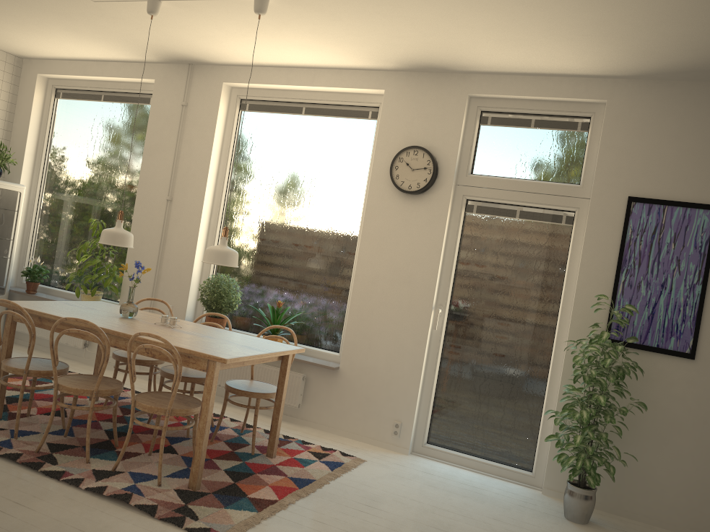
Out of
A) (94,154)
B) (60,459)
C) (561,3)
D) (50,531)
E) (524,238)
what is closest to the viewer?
(50,531)

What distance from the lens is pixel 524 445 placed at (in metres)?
4.60

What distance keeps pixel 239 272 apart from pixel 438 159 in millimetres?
2058

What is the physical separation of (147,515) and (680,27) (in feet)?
12.2

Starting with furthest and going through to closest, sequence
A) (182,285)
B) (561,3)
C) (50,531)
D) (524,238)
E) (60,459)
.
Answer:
(182,285)
(524,238)
(60,459)
(561,3)
(50,531)

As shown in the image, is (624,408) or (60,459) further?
(624,408)

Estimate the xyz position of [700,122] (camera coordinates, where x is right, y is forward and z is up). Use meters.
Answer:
(2.25, 4.15, 0.93)

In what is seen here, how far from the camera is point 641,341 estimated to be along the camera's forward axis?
4.21m

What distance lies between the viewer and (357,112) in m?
5.33

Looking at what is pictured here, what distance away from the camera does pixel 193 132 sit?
5770mm

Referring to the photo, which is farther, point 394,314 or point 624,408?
point 394,314

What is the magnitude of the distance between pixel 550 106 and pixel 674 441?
242 cm

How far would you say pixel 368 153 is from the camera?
5.27 m

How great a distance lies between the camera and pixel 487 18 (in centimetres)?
372

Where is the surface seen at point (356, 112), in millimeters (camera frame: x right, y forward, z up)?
(12, 5332, 1282)

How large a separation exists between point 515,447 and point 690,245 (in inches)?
71.9

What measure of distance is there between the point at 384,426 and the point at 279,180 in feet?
7.47

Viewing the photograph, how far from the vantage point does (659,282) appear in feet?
13.7

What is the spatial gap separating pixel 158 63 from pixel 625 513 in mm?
5336

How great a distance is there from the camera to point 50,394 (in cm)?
486

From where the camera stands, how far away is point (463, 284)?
4.84m

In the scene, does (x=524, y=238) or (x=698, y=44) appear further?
(x=524, y=238)

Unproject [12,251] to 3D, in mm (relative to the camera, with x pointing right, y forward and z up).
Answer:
(-3422, 6412, 145)
